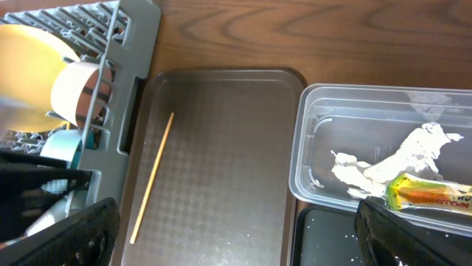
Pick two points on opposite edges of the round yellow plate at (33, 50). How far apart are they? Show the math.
Real size ~ 17.7 cm
Edges: (39, 29), (39, 131)
Apparent size = 131 - 29 = 102 px
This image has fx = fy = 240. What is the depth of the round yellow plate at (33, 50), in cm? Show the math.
Depth = focal length * real size / apparent size = 240 * 17.7 / 102 = 41.6 cm
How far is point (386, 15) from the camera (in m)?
0.362
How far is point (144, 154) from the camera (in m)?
0.443
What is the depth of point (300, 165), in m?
0.260
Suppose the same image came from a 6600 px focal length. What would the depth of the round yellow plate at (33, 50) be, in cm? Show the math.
Depth = focal length * real size / apparent size = 6600 * 17.7 / 102 = 1145.3 cm
